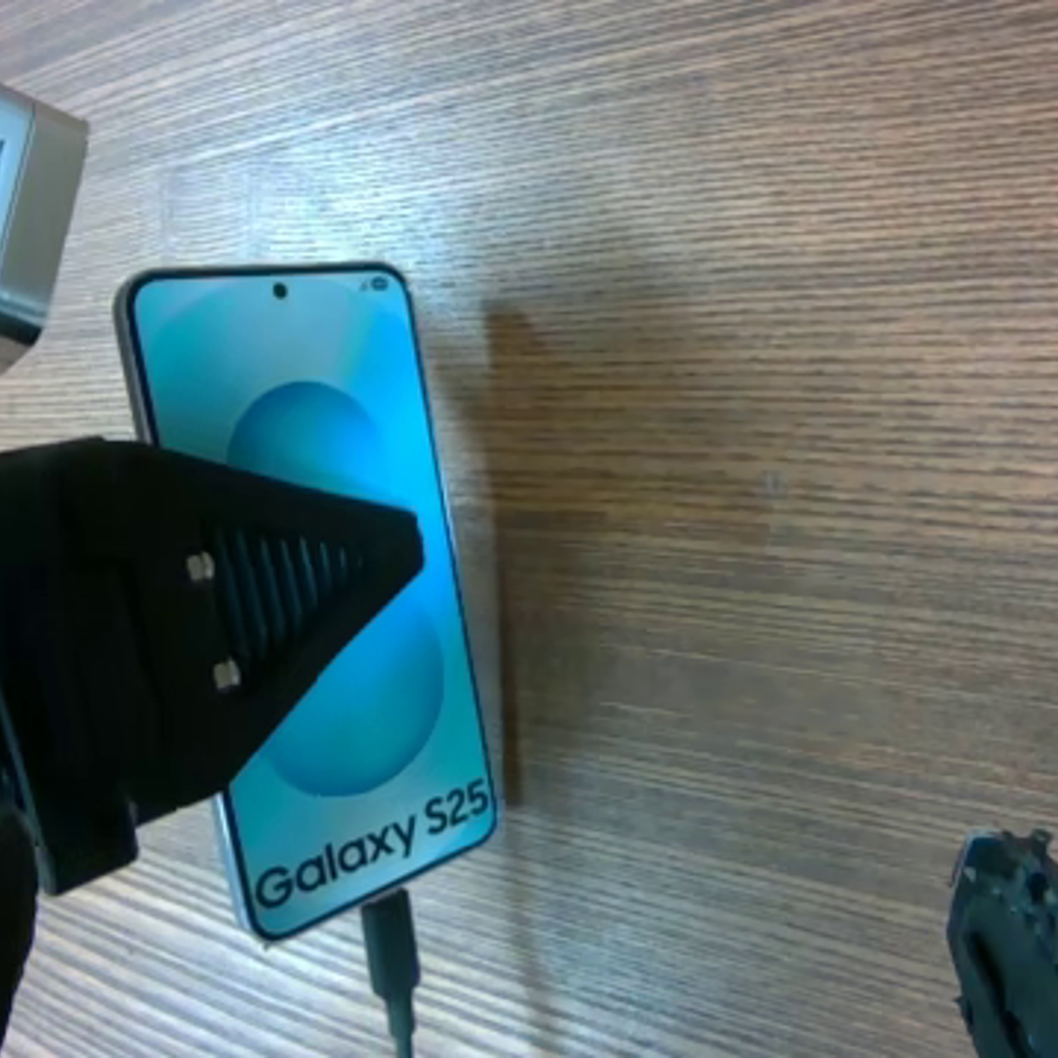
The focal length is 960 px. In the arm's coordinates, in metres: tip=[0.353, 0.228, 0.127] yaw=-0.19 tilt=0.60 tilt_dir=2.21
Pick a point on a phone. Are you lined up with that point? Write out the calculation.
Phone: at (389, 733)
Where the gripper would land if it went straight down: (768, 661)
Offset right in the image ≈ -0.080 m
Offset up in the image ≈ -0.018 m
Image right, in the arm's axes = (cos(yaw), sin(yaw)) = (cos(-0.19), sin(-0.19)) = (0.982, -0.189)
Image up, in the arm's axes = (-sin(yaw), cos(yaw)) = (0.189, 0.982)
Move = offset right × image right + offset up × image up = -0.080 × (0.982, -0.189) + (-0.018) × (0.189, 0.982) = (-0.082, -0.003) m
Target = tip + move = (0.353, 0.228) + (-0.082, -0.003) = (0.271, 0.225) m
Length of the move = √((-0.082)² + (-0.003)²) = 0.082 m
Lined up (within 0.02 m)? 0.082 ≥ 0.02, so no
